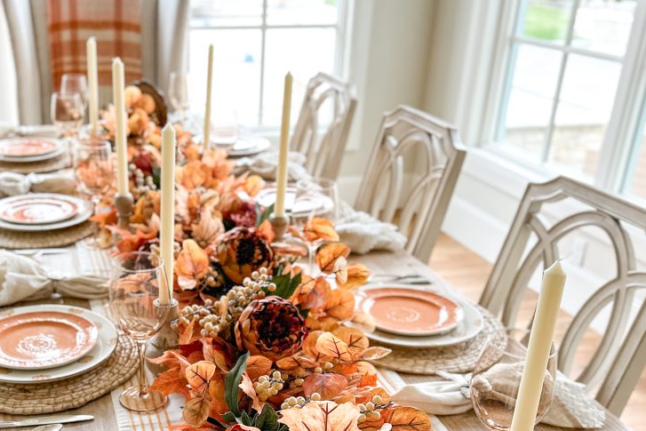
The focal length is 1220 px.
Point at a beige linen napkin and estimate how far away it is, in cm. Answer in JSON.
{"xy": [459, 399], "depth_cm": 169.1}
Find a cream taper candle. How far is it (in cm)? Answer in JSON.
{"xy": [530, 389], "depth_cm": 118.8}
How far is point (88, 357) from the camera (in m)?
1.773
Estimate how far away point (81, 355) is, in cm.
175.5
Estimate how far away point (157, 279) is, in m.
1.643
